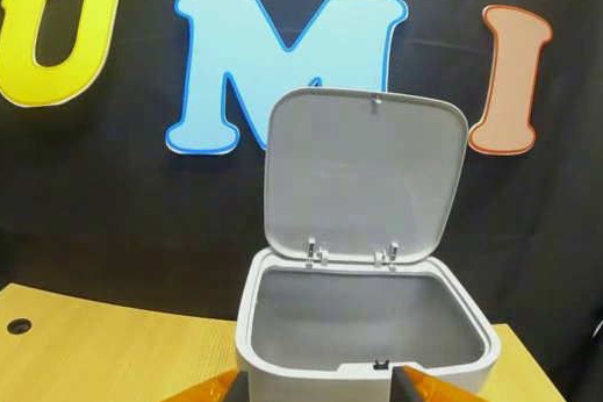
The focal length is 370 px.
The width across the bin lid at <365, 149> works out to 18.6 centimeters.
